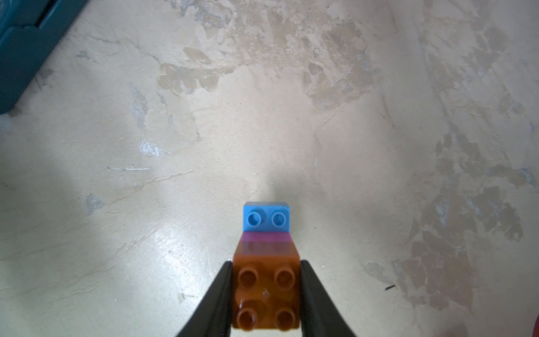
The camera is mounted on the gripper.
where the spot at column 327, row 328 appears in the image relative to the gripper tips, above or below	below
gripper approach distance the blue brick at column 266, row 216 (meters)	0.03
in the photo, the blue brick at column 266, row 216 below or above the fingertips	above
